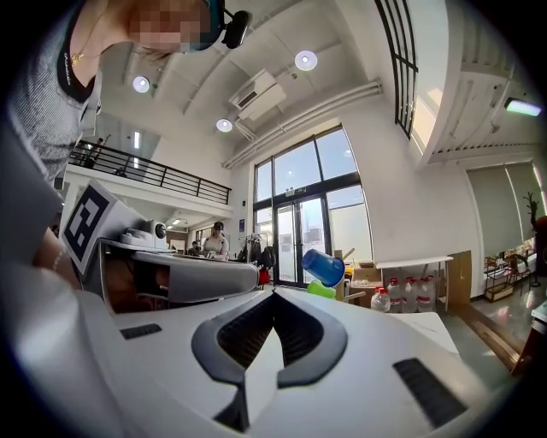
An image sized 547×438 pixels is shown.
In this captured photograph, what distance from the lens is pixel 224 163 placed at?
507.5 cm

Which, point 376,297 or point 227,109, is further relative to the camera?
point 227,109

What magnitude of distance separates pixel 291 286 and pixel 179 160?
548.2 centimetres

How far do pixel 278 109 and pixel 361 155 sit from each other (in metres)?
3.385

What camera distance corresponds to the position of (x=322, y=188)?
10.327ft

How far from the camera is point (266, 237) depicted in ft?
12.678

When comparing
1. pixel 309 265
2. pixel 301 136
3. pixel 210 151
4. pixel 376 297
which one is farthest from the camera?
pixel 210 151

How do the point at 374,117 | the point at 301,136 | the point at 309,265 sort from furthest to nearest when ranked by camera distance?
the point at 301,136
the point at 374,117
the point at 309,265

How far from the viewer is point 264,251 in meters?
3.432

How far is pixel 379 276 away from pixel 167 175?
5968 mm

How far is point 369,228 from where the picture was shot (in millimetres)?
2322

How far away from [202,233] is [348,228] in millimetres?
7000

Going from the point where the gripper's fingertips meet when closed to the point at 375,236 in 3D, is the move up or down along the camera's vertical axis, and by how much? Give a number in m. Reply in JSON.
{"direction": "down", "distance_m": 0.236}

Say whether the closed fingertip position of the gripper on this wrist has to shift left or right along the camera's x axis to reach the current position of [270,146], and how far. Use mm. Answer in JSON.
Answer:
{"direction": "left", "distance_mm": 162}

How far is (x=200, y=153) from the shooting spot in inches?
169.40

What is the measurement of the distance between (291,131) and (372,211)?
3.397 metres

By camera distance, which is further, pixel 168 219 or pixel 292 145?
pixel 168 219

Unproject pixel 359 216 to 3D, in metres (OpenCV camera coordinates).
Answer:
(1.856, -0.118, 2.557)

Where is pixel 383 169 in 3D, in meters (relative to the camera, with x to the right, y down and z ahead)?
(2.230, -1.066, 2.100)

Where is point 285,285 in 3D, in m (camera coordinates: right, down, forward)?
(0.275, 1.810, 3.429)

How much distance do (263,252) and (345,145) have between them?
3.658 m

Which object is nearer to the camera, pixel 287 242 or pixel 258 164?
pixel 287 242

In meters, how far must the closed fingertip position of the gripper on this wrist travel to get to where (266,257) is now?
3.390

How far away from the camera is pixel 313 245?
3.136 metres

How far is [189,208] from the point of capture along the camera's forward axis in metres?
3.811

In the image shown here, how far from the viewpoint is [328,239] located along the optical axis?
2889 mm

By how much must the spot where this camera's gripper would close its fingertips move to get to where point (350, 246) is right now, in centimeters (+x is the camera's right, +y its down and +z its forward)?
(166.6, 50.6, 246.9)
